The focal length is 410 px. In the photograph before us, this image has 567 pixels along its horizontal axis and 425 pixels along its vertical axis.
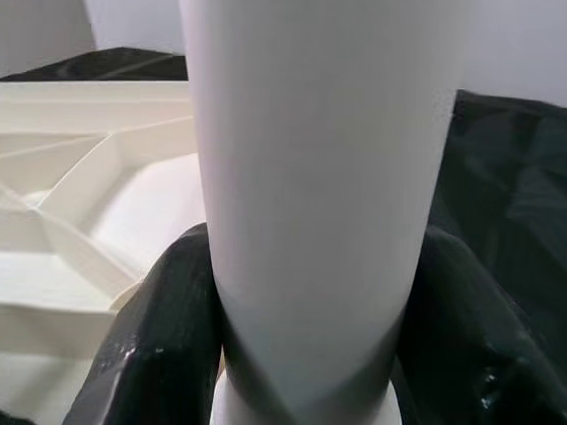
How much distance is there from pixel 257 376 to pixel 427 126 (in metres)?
0.05

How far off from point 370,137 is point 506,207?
36.1 centimetres

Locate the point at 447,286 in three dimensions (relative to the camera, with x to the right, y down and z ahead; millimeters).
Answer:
(26, 12, 66)

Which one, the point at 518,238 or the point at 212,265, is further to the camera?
the point at 518,238

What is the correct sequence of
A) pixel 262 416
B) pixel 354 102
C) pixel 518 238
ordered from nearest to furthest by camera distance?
pixel 354 102
pixel 262 416
pixel 518 238

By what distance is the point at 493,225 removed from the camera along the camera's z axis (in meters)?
0.34

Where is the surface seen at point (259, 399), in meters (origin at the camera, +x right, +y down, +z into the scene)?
(-0.004, 0.032, 0.071)

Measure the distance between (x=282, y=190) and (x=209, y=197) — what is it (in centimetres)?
1.3

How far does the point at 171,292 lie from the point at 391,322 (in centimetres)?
3.4

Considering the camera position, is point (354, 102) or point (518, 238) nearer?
point (354, 102)

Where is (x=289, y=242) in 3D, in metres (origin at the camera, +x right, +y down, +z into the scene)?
(0.001, 0.004, 0.055)

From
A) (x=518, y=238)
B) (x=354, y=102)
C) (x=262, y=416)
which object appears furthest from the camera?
(x=518, y=238)

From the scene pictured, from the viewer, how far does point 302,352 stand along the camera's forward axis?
6.2cm

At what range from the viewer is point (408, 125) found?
0.05 m

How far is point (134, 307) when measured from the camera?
6.4 cm

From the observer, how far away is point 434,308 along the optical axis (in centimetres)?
6.6

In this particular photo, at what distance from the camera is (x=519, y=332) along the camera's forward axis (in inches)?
2.34

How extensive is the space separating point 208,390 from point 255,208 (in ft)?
0.10

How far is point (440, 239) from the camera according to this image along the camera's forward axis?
0.07 metres

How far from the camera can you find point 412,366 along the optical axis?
7.2cm

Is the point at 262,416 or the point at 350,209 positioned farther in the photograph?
the point at 262,416

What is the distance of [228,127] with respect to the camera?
0.05 m
